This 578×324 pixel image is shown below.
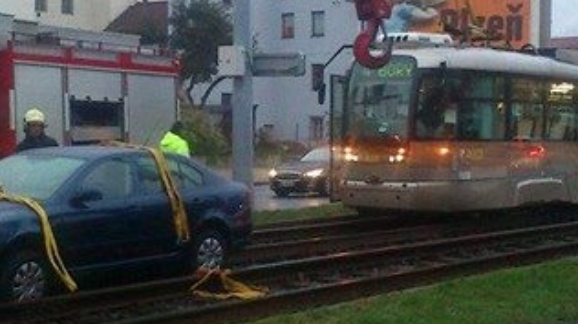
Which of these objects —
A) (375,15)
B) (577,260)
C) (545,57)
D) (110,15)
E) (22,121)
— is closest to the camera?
(375,15)

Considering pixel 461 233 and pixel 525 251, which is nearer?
pixel 525 251

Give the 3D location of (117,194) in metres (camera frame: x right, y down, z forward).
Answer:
(-1.66, 0.32, 12.58)

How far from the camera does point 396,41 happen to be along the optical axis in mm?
20661

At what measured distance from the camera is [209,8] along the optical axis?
201 feet

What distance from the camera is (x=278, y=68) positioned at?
20.2 metres

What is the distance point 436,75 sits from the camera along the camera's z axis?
19656 millimetres

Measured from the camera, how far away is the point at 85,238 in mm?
12036

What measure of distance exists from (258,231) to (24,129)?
14.0ft

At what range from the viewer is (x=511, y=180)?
20.8m

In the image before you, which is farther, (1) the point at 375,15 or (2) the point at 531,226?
(2) the point at 531,226

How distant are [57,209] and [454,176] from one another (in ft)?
29.7

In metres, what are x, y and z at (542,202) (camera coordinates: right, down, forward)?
(4.26, 0.68, 21.64)

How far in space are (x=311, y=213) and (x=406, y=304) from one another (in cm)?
1169

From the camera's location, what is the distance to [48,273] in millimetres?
11681

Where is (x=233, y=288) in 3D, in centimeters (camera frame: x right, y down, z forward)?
(-57, 128, 1312)

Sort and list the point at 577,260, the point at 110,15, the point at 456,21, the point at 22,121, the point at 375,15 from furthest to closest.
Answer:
the point at 110,15
the point at 456,21
the point at 22,121
the point at 577,260
the point at 375,15

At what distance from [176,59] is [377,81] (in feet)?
12.4

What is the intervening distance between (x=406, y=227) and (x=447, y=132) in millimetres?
1937

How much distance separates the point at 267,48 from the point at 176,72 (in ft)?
158

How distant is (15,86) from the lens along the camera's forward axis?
61.4 feet

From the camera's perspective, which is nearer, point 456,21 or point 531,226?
point 531,226

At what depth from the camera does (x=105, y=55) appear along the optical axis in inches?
811
